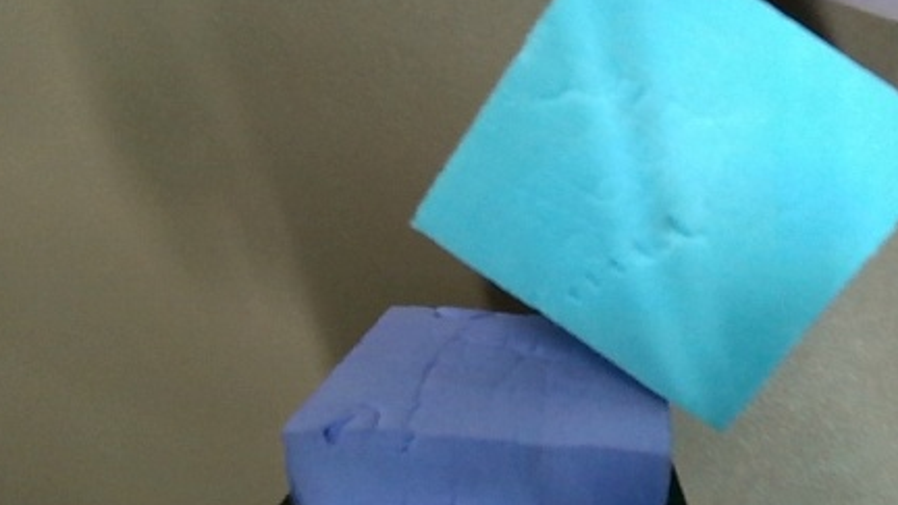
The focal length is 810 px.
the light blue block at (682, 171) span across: 60 mm
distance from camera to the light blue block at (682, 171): 121 mm
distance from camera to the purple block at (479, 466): 122 mm
